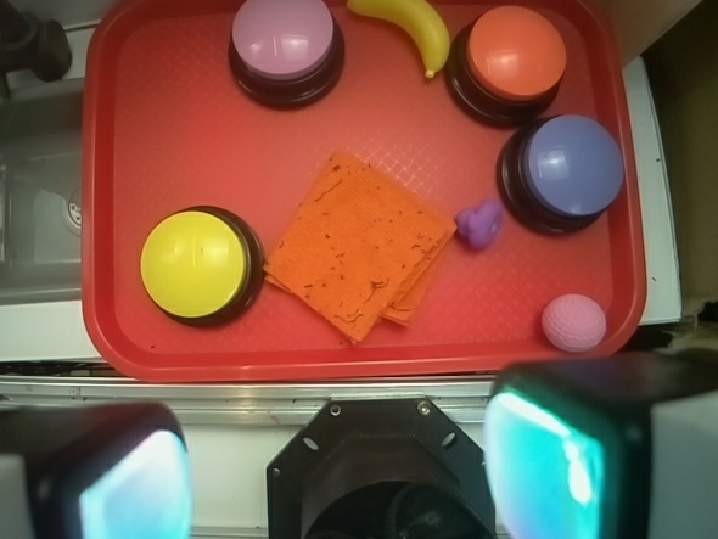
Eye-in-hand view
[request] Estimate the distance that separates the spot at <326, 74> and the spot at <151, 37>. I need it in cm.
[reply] 14.3 centimeters.
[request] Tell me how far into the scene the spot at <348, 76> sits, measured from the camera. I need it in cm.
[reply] 30.2 centimeters.
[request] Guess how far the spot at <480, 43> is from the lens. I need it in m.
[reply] 0.272 meters.
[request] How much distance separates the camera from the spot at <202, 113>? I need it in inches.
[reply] 11.5 inches.
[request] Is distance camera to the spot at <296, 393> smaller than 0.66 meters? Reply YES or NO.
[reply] YES.
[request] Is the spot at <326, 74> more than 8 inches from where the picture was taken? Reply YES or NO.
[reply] YES.
